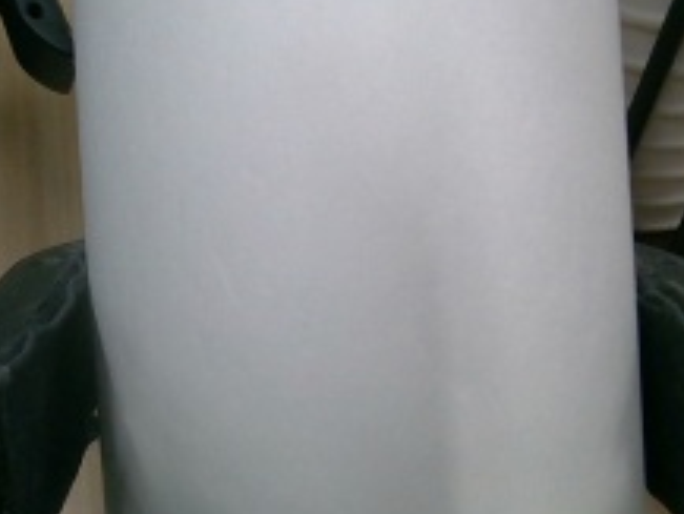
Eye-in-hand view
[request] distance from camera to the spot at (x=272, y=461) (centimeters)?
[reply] That's 6.8 cm.
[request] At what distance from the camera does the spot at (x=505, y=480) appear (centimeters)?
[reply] About 7.0 cm.
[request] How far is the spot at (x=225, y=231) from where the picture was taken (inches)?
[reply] Its depth is about 2.6 in.
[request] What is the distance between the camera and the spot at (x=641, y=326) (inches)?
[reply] Approximately 3.3 in.
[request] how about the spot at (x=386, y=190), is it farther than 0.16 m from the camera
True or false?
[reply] False
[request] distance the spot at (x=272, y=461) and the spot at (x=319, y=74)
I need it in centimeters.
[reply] I get 3.8 cm.
